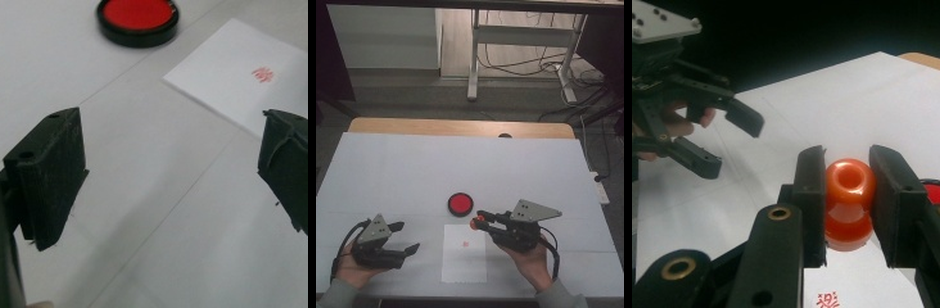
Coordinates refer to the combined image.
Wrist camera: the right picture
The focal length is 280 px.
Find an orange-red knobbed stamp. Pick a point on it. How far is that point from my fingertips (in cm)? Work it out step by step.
Where the fingertips would meet: pixel (844, 170), depth ≈ 11.2 cm
Orange-red knobbed stamp: pixel (848, 203), depth ≈ 9.1 cm
Forward = object depth - fingertip depth = 9.1 - 11.2 = -2.1 cm
Right of the fingertips ≈ -0.1 cm
Down from the fingertips ≈ 1.0 cm
Distance = √(forward² + right² + down²) = √((-2.1)² + (-0.1)² + 1.0²) = 2.3 cm
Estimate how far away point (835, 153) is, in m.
0.331
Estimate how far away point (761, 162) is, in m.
0.331
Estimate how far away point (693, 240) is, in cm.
24.6
